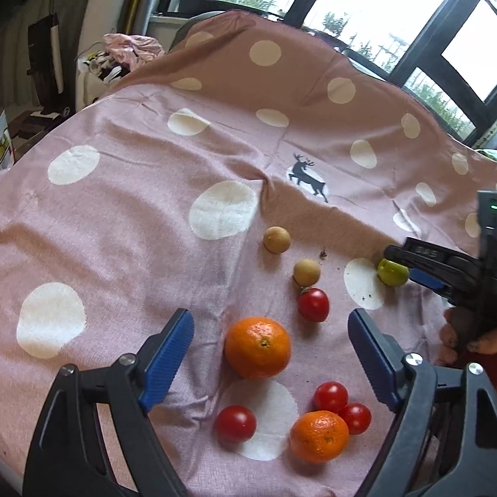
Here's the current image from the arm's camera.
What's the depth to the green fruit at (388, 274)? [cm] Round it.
26 cm

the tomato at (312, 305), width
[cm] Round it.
3 cm

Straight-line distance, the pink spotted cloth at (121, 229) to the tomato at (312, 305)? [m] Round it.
0.18 m

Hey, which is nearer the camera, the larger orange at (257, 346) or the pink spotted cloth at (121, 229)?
The larger orange

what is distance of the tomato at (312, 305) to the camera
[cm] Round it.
19 cm

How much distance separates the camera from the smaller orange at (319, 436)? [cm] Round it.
12 cm

